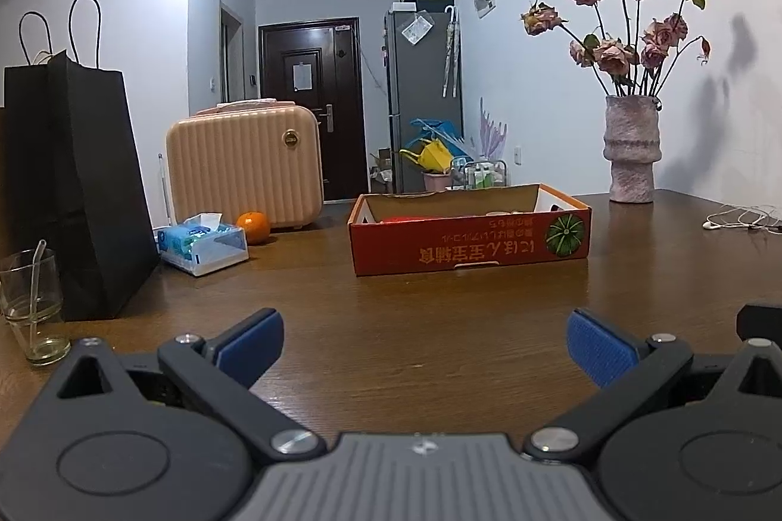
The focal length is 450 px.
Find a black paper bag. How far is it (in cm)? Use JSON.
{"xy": [80, 192], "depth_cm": 39.7}
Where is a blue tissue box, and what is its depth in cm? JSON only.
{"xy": [203, 245], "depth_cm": 58.9}
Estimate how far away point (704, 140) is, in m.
0.925
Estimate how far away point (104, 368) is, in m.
0.067
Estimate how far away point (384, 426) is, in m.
0.278
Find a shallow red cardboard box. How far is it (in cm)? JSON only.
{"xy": [470, 235], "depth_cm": 57.2}
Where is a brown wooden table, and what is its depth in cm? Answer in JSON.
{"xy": [429, 299], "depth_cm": 49.1}
